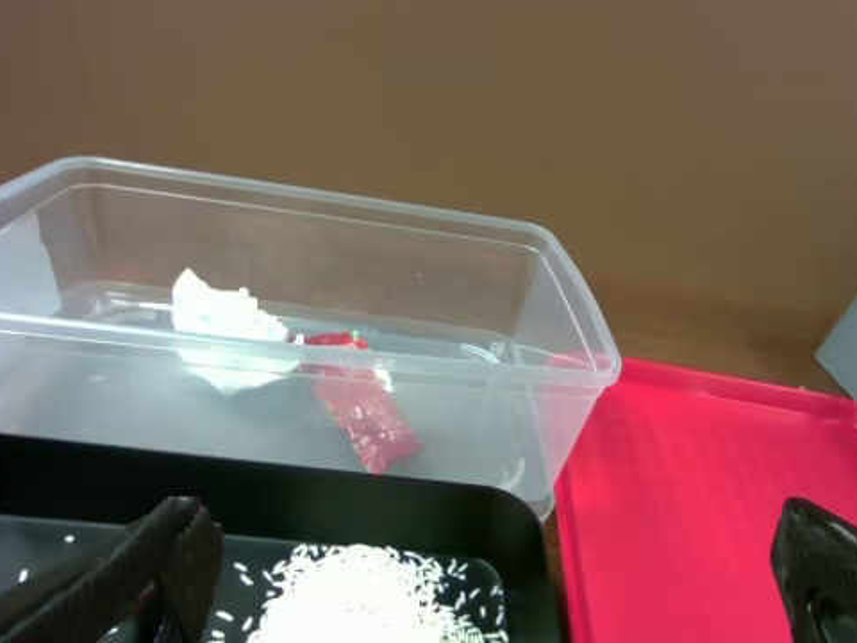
Question: Along the line the hand is pointing, how far ahead of the fingertips does the red sachet lie? (Unit: inches) Roughly is fine. Answer in JSON.
Answer: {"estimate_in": 6}

Question: Is the red sachet left or right of the robot hand? Answer in JSON.
Answer: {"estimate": "left"}

Question: fingertips to the black tray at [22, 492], forward component along the gripper's axis only? (Unit: inches) Roughly is fine. Answer in JSON.
Answer: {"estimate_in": 5}

Question: Is the gripper more to the left than the black tray is? Answer in JSON.
Answer: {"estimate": false}

